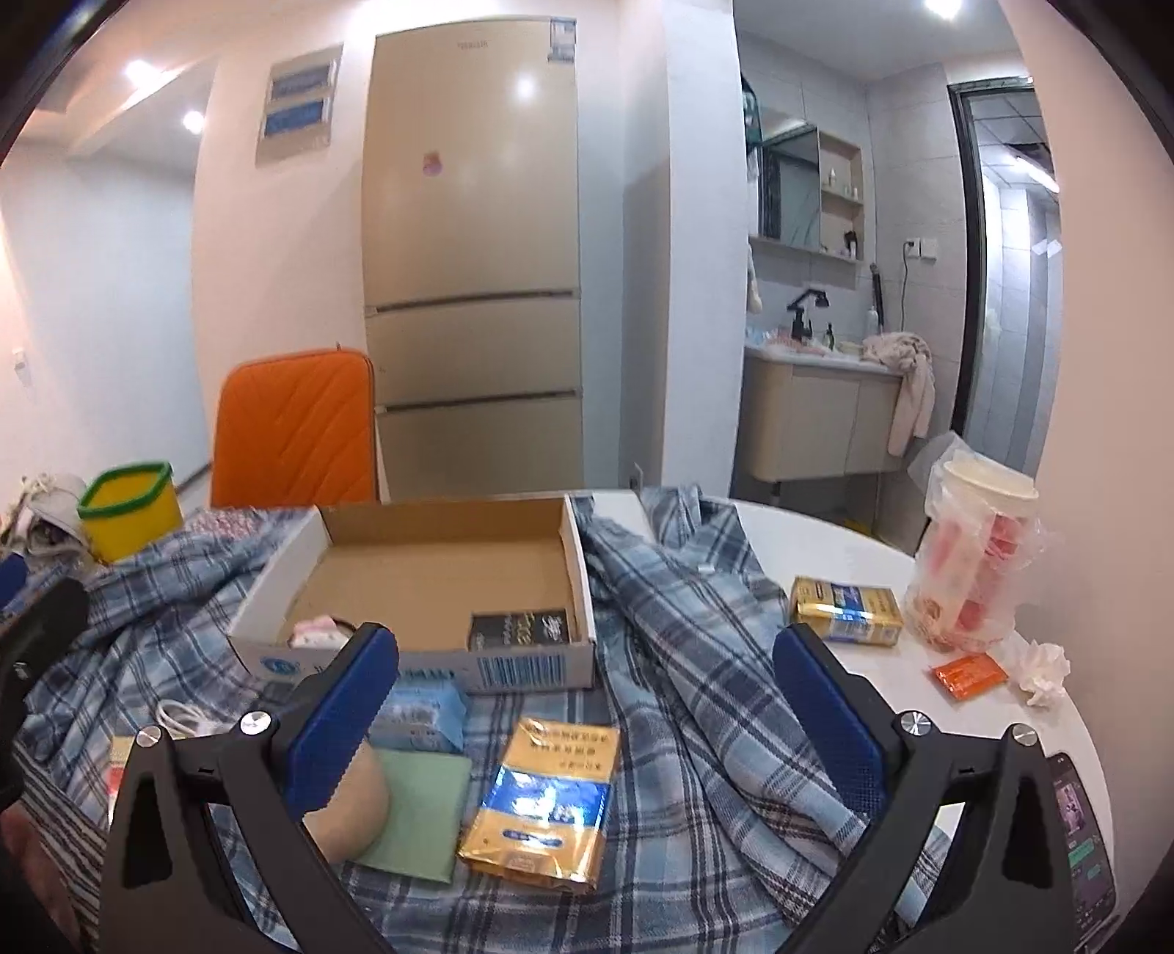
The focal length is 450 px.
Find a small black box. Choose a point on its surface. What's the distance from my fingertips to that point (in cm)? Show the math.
Where the fingertips would meet: at (590, 619), depth ≈ 12.9 cm
Small black box: at (517, 627), depth ≈ 27.3 cm
Forward = object depth − fingertip depth = 27.3 − 12.9 = 14.4 cm
Right of the fingertips ≈ -4.4 cm
Down from the fingertips ≈ 4.7 cm
Distance = √(forward² + right² + down²) = √(14.4² + (-4.4)² + 4.7²) = 15.8 cm
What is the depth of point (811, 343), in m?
1.572
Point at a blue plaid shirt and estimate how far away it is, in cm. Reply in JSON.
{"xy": [697, 697], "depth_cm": 21.5}
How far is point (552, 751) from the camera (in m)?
0.190
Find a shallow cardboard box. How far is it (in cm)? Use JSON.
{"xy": [440, 565], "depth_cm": 36.6}
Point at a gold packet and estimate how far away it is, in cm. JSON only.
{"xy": [543, 800], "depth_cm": 16.2}
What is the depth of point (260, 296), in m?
1.208
